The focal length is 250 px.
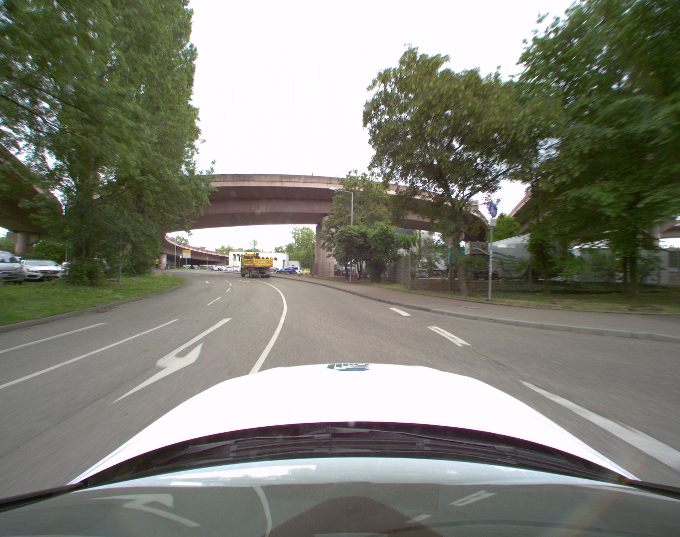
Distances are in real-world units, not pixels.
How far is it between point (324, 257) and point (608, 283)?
2885 centimetres

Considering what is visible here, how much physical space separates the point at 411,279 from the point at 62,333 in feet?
58.0

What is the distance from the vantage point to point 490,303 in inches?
380

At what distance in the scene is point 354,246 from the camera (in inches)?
820

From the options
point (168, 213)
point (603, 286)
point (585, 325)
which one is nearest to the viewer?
point (585, 325)

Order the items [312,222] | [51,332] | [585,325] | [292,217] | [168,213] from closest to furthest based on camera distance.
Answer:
[585,325] < [51,332] < [168,213] < [292,217] < [312,222]

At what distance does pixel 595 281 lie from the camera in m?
17.6

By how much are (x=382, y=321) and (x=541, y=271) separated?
12.8 meters

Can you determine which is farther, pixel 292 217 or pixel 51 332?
pixel 292 217

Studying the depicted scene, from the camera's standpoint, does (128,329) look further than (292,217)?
No

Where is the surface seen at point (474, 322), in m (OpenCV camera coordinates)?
(3.49, 1.48, 6.86)

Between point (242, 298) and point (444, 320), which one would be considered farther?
point (242, 298)

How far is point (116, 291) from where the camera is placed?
1342 cm

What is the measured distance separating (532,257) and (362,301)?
13838 mm

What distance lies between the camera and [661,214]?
757 cm

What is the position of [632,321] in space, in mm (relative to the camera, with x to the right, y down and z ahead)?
(7260, 1352, 6424)

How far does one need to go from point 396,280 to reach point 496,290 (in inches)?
330

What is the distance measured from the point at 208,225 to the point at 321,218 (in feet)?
62.2

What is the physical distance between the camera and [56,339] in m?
5.76

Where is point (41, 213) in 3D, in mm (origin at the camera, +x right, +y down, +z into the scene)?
(-13652, -2359, 11439)

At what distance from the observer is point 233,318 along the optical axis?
7972mm

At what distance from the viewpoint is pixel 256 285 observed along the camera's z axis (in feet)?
74.5

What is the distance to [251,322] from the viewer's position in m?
7.39
